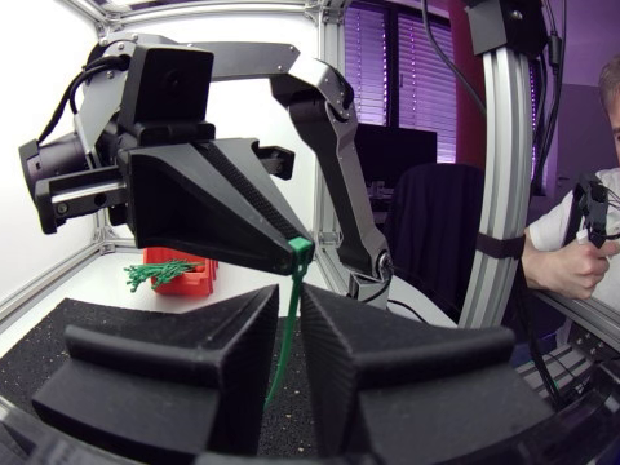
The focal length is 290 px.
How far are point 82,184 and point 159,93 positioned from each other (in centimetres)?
6.3

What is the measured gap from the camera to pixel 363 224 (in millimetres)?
460

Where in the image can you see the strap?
[284,339]

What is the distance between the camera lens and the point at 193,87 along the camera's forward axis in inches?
5.61

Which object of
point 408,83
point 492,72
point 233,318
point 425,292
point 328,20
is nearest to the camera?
point 233,318

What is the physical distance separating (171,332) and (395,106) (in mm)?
2821

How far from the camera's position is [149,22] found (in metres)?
0.640

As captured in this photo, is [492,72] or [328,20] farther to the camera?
[328,20]

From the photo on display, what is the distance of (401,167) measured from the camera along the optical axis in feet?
6.323

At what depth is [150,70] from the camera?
0.117 metres

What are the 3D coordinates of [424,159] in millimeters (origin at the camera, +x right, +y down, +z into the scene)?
(821, -504, 1930)

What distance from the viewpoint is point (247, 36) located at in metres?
0.716

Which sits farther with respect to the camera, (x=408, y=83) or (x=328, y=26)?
(x=408, y=83)

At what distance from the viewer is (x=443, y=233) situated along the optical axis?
1093 mm

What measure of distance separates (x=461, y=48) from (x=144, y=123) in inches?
108.40

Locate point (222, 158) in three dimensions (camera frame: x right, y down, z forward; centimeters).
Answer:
(-4.0, -3.4, 12.7)

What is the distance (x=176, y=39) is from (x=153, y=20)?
0.123 meters

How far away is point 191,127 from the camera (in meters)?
0.142
